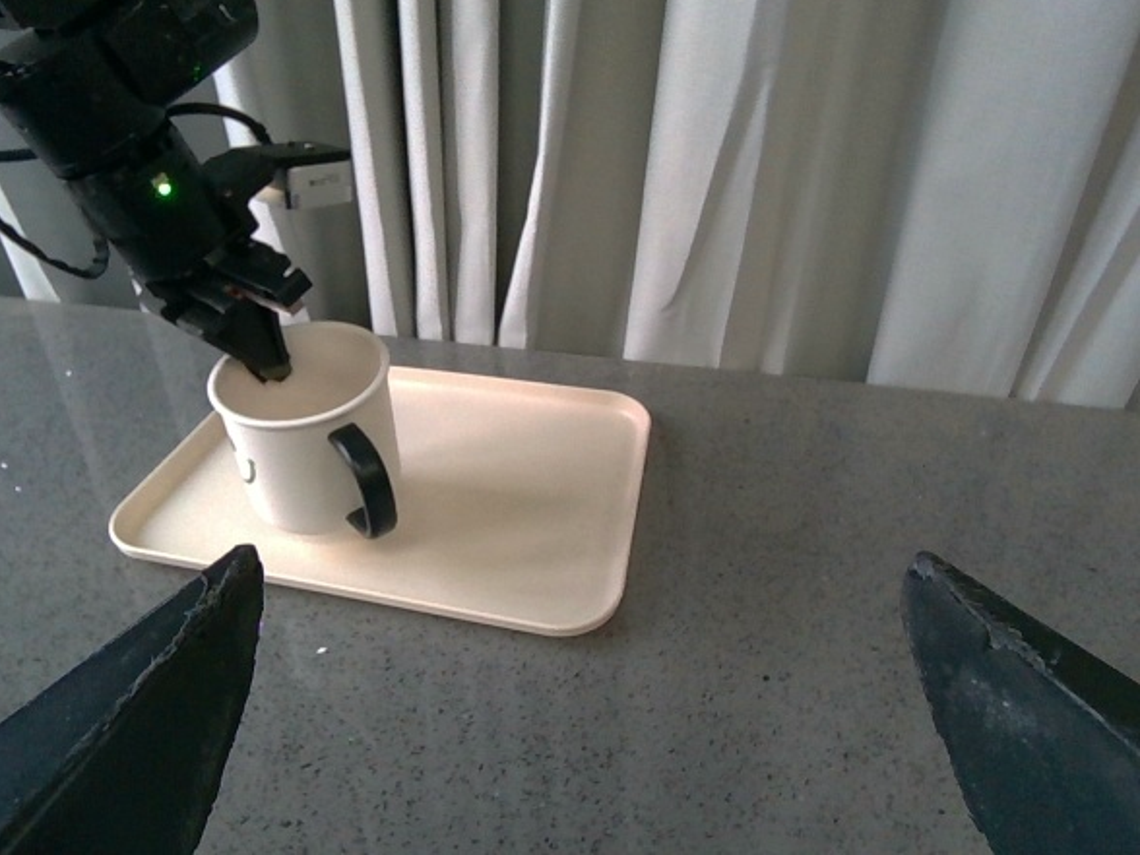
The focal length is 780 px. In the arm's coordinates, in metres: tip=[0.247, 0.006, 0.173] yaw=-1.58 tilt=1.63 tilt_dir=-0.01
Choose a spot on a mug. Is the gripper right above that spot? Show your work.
Mug: pixel (311, 433)
Where the gripper would land: below the picture
Error right in the picture: about -0.115 m
Error up in the picture: about 0.254 m
Picture right, in the arm's axes = (cos(yaw), sin(yaw)) = (cos(-1.58), sin(-1.58)) = (-0.009, -1.000)
Picture up, in the arm's axes = (-sin(yaw), cos(yaw)) = (1.000, -0.009)
Move = error right * picture right + error up * picture up = -0.115 * (-0.009, -1.000) + 0.254 * (1.000, -0.009) = (0.255, 0.113) m
Goal = tip + move = (0.247, 0.006) + (0.255, 0.113) = (0.502, 0.119) m
Distance to move = sqrt(0.255^2 + 0.113^2) = 0.279 m
Lined up (within 0.02 m)? 0.279 >= 0.02, so no
